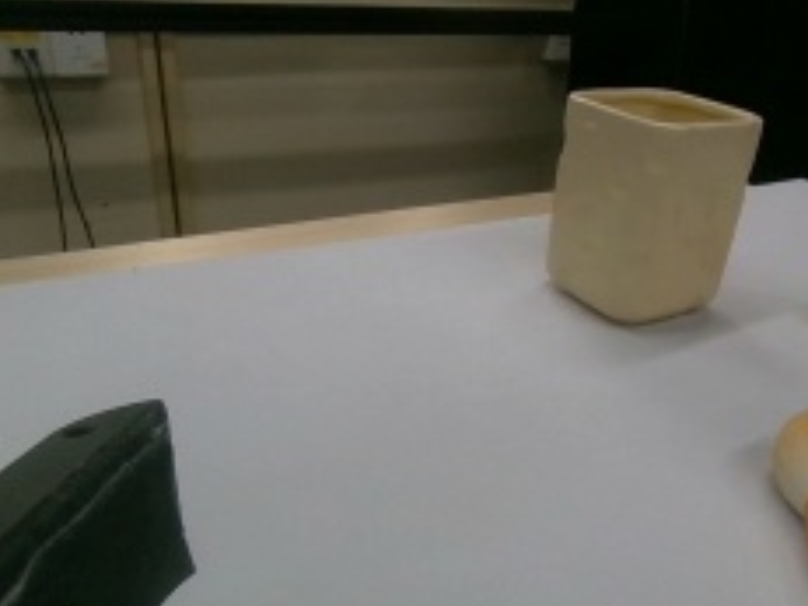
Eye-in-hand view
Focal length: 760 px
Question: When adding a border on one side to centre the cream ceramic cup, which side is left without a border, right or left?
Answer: left

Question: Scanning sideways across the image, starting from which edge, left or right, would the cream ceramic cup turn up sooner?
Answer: right

